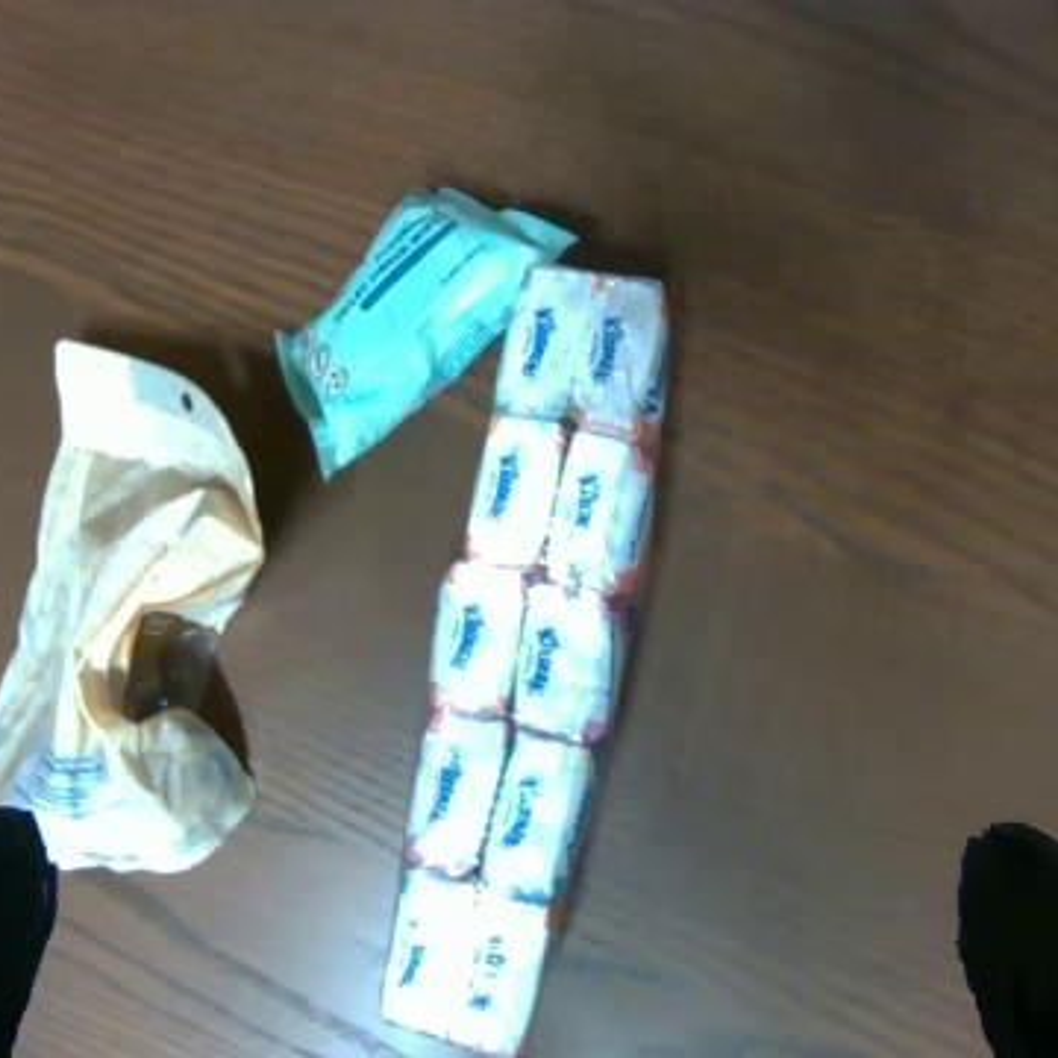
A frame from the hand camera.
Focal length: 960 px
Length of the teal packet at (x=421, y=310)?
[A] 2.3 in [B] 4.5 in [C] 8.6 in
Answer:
[B] 4.5 in
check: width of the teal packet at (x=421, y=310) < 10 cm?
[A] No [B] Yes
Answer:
[B] Yes
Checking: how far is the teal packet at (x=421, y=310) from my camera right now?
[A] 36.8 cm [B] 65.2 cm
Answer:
[A] 36.8 cm
